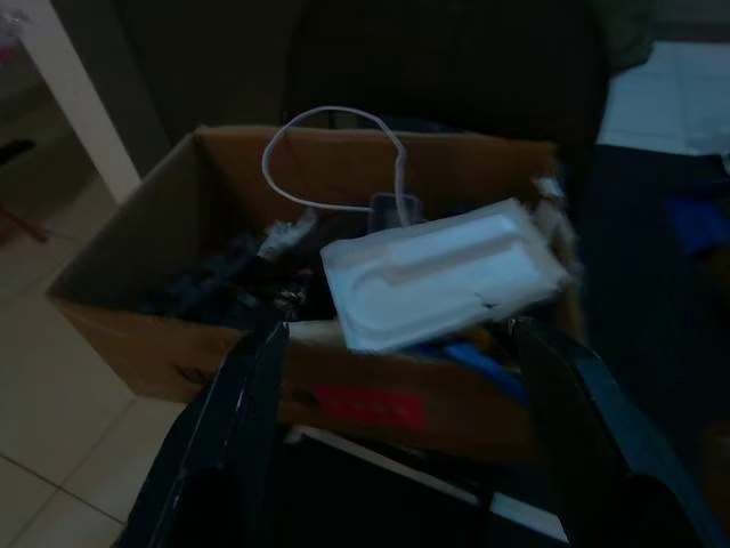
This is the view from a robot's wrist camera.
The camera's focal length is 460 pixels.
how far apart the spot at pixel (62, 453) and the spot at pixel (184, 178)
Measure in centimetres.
69.0 centimetres
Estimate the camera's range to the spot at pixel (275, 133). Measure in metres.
0.572 metres
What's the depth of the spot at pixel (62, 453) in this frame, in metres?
0.910 metres
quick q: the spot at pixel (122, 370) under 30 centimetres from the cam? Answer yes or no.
no
